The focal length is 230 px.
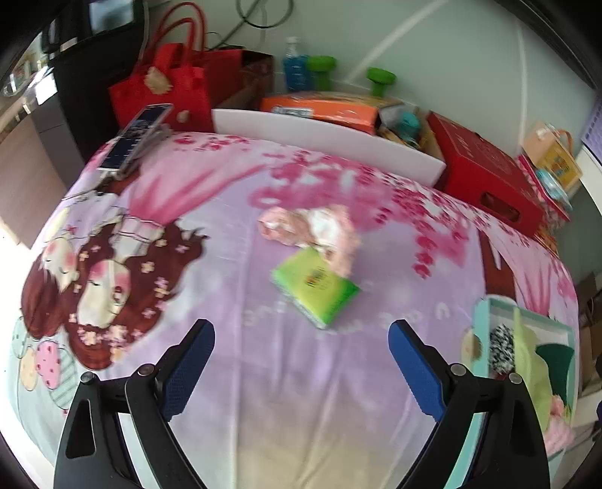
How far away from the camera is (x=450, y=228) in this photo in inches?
10.95

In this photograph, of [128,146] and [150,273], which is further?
[128,146]

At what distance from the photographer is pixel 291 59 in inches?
16.10

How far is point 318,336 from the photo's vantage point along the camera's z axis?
193 millimetres

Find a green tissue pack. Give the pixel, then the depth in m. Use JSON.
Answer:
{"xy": [316, 288], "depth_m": 0.193}

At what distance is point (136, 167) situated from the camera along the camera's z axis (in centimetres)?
28.5

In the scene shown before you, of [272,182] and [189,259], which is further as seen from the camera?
[272,182]

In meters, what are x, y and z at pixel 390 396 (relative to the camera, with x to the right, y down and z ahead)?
(0.080, 0.121, 0.166)

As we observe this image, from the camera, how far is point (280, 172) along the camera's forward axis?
0.292 metres

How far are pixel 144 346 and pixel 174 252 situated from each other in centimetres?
10.2

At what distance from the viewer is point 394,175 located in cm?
33.1

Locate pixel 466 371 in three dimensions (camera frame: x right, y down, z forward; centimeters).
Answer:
(6.3, 4.3, 6.3)

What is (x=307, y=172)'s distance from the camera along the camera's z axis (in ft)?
0.976

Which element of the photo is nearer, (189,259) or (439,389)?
(439,389)

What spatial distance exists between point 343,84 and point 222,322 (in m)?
0.623

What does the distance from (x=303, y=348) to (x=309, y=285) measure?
5.4 centimetres

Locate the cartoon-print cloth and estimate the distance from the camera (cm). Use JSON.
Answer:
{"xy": [233, 271], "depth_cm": 21.4}

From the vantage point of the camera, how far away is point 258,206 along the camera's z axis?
258mm

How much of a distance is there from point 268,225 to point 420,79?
0.582 m

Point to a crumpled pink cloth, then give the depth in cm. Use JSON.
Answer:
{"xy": [312, 230], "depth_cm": 20.3}
